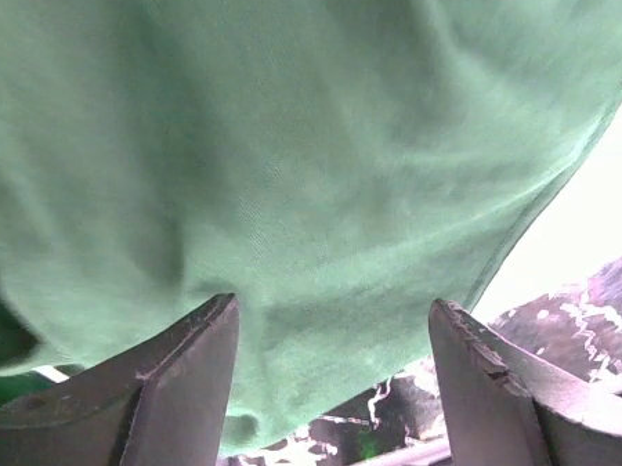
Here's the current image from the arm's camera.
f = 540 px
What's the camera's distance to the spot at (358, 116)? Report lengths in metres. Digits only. 0.145
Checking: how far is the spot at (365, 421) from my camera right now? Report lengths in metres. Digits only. 0.280
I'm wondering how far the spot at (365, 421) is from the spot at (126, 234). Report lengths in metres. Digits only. 0.173
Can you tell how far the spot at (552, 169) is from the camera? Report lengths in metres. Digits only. 0.157
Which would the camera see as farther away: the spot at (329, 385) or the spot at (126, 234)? spot at (329, 385)
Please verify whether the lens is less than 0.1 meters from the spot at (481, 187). no
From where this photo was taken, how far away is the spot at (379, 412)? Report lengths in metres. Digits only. 0.275
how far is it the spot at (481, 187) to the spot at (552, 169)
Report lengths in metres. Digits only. 0.021
